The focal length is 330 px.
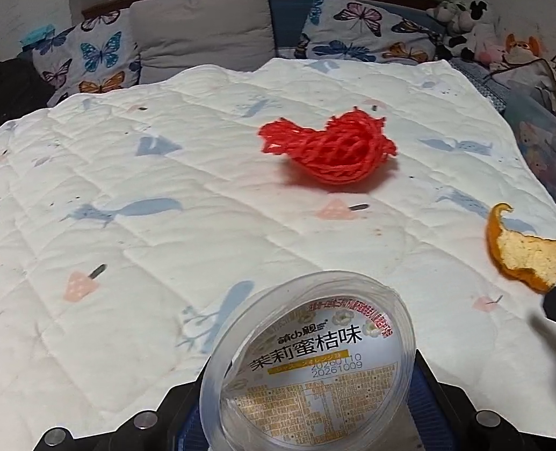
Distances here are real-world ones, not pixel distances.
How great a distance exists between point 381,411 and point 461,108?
0.393 m

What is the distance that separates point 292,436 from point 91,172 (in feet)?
0.935

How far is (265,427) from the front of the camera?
85 millimetres

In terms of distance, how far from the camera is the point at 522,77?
2.881 feet

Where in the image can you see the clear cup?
(307,381)

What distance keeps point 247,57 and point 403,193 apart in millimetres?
1256

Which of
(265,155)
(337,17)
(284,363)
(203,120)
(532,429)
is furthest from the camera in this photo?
(337,17)

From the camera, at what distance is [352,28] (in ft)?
3.988

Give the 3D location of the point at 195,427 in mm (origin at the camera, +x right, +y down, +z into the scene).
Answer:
(-24, 54, 76)

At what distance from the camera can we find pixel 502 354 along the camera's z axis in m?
0.145

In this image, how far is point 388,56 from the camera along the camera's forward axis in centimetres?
123.9

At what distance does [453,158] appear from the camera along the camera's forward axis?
0.286 metres

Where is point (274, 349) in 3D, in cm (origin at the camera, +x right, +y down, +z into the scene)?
(-0.1, 3.4, 8.7)

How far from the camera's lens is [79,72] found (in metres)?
1.188

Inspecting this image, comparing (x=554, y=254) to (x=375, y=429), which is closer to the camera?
(x=375, y=429)

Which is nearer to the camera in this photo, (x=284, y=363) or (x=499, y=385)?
(x=284, y=363)

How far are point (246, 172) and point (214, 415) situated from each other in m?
0.202

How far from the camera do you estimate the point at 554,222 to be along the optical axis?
0.222 m
